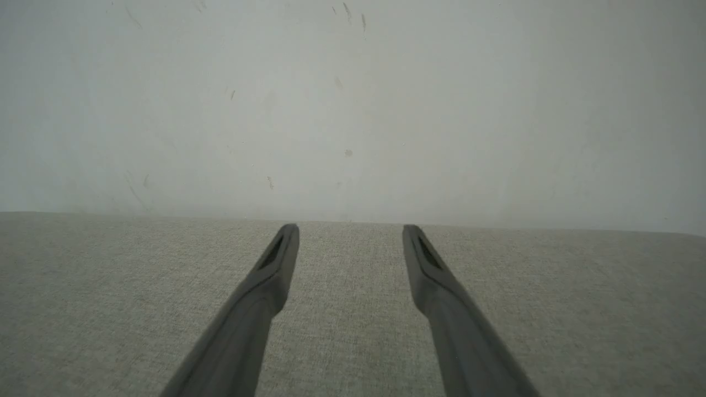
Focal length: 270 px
**Question:** What's the range from the camera to the spot at pixel (x=502, y=97)?
**Answer:** 31.7 centimetres

**Question:** Which of these two is further from the camera: the spot at pixel (x=599, y=224), the spot at pixel (x=590, y=110)?
**Answer:** the spot at pixel (x=599, y=224)

**Question:** Estimate how far from the lens the spot at pixel (x=195, y=114) is.
**Answer:** 38.6 centimetres

**Question:** Which is closer to the camera if you compare the spot at pixel (x=404, y=69) and the spot at pixel (x=222, y=131)?
**Answer:** the spot at pixel (x=404, y=69)

**Question:** What is the distance between the camera and the spot at pixel (x=645, y=68)?
**Answer:** 28.0 centimetres

**Question:** How far apart, point to point, are the spot at pixel (x=195, y=114) and the spot at pixel (x=590, y=110)?
**Answer:** 51.0 centimetres

